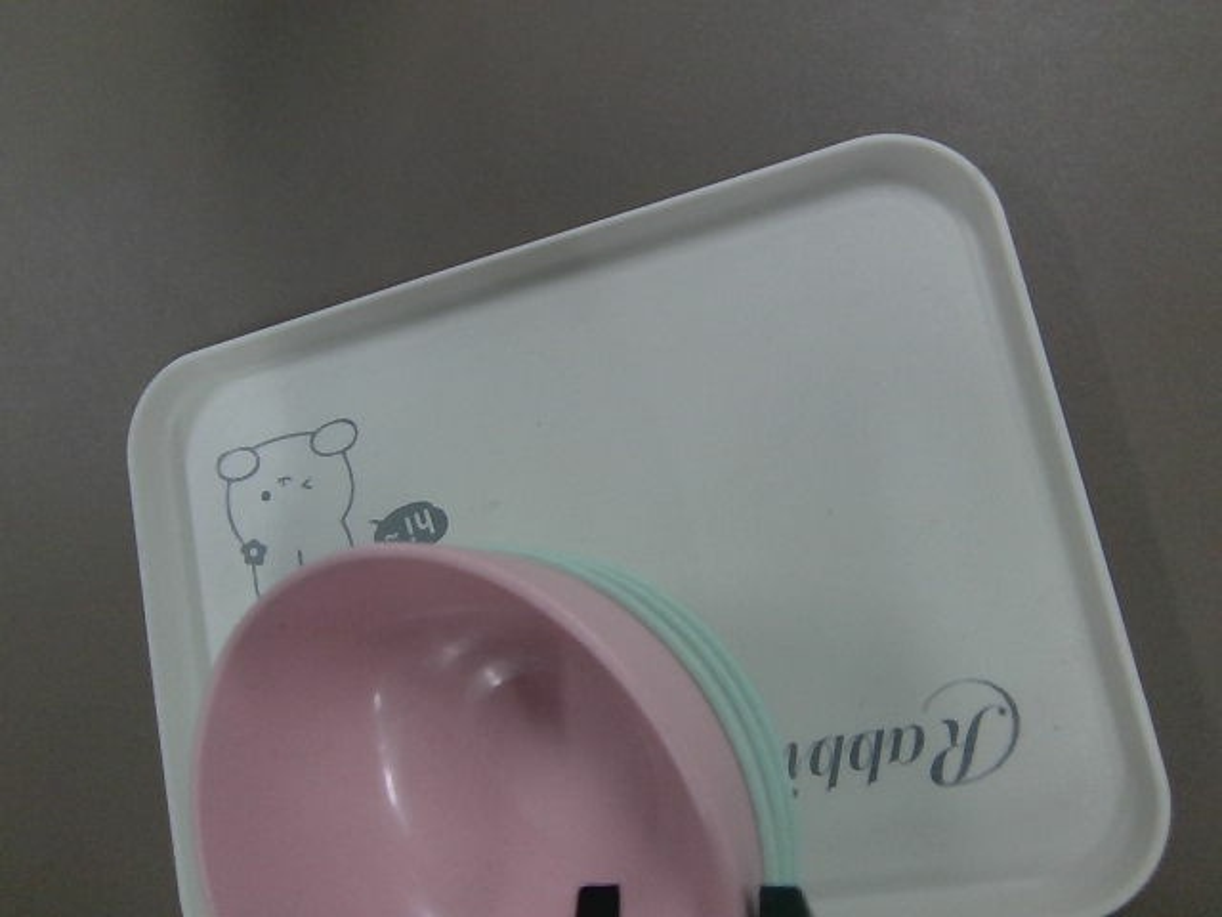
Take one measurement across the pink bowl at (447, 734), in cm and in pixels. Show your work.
Real span ≈ 13.0 cm
Edges: (199, 731), (720, 731)
Span in the image = 720 - 199 = 521 px
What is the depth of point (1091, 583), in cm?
23.7
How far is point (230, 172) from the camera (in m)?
0.34
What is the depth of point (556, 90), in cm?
30.3
